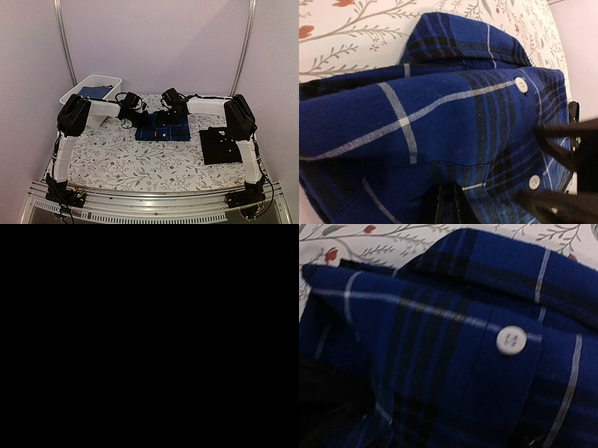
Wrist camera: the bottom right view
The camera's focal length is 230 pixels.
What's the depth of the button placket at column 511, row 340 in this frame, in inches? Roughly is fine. That's 4 in.
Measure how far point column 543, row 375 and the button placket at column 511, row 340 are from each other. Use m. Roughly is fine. Around 0.02 m, point to point.
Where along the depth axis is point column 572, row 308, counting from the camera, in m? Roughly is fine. That's 0.11 m.
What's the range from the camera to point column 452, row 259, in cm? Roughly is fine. 13 cm from the camera.
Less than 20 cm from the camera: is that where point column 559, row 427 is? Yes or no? yes
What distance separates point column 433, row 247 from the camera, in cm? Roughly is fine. Roughly 13 cm.
